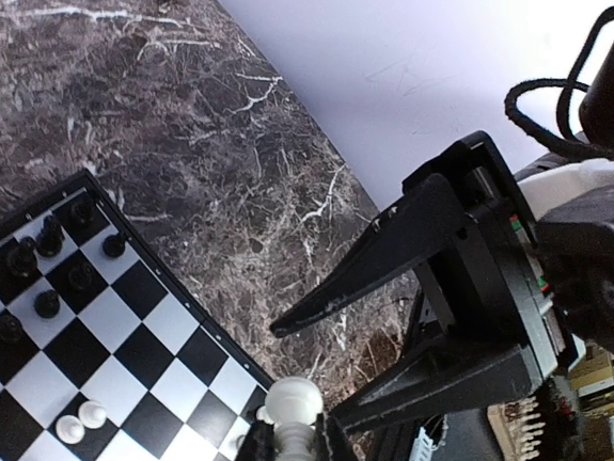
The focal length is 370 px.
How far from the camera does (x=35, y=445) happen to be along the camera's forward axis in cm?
13.1

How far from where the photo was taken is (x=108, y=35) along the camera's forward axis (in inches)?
12.34

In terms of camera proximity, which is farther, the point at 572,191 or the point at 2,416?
the point at 2,416

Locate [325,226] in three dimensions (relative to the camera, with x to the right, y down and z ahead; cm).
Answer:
(2.3, -0.5, 45.7)

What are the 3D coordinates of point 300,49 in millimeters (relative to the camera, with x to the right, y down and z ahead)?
(-8, -321, 597)

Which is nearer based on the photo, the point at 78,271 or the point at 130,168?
the point at 78,271

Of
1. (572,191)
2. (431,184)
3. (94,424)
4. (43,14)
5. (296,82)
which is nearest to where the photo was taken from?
(572,191)

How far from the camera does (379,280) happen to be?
115mm

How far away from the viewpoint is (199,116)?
0.369 metres

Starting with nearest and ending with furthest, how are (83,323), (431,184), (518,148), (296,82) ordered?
(431,184) → (83,323) → (518,148) → (296,82)

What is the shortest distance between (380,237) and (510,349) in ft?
0.198

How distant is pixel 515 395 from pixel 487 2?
58.0 cm

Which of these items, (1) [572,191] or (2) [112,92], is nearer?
(1) [572,191]

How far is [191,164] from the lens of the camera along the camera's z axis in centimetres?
33.2

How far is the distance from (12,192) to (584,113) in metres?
0.329

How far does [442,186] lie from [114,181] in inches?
9.69

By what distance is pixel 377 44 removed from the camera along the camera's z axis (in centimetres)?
55.1

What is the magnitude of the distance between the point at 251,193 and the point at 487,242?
29.7 cm

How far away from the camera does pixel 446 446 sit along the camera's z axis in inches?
17.84

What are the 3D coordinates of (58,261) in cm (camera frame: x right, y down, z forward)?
(-15.1, 1.9, 18.7)

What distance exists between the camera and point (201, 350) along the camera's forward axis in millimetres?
239

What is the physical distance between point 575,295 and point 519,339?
4.7cm

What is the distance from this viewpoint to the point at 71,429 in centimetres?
14.7
